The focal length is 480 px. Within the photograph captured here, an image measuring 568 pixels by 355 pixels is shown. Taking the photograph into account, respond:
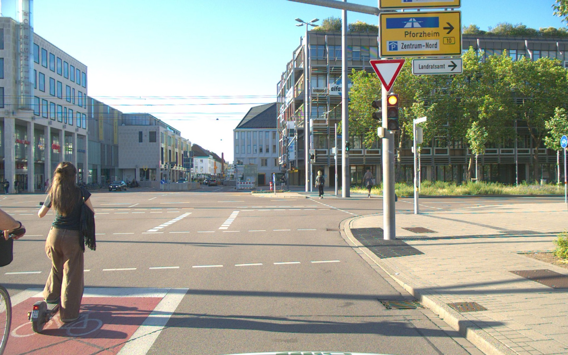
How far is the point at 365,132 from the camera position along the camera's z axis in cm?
6662

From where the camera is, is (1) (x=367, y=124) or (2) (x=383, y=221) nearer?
(2) (x=383, y=221)

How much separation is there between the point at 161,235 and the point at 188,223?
3112 mm

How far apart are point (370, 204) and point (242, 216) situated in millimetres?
8262

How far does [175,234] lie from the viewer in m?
12.1

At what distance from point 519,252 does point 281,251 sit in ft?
14.6

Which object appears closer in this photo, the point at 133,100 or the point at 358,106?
the point at 133,100

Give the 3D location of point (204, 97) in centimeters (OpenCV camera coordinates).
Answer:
(-594, -519, 3360)

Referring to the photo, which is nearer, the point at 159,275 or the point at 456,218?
the point at 159,275

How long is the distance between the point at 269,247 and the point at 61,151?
7448 centimetres

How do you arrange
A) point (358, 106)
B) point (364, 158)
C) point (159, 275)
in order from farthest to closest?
point (364, 158)
point (358, 106)
point (159, 275)

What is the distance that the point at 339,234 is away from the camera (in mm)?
12434

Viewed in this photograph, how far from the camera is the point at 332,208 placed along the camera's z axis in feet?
69.7

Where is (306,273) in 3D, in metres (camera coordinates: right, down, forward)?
(0.28, 1.49, 7.55)

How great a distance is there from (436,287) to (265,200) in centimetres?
2077

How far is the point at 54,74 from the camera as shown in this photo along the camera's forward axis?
72.7 meters

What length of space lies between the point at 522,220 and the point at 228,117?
2557 centimetres

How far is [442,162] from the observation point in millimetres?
67914

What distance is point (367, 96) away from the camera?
5801 cm

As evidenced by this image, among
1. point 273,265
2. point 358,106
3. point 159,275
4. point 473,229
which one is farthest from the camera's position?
point 358,106

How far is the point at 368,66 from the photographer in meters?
11.3

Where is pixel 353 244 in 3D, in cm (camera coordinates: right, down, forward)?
(147, 149, 1073)

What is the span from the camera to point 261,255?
29.5 ft
